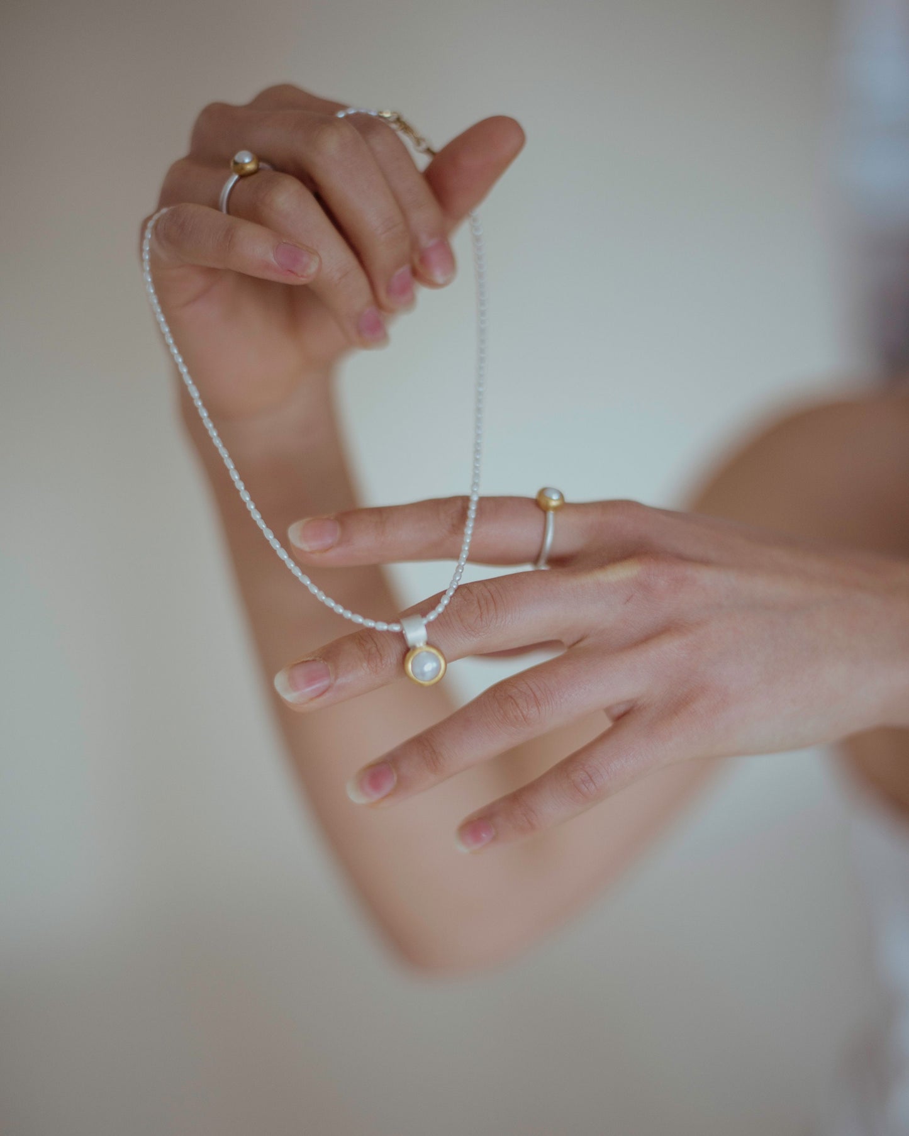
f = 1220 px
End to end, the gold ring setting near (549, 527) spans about 0.026 metres.
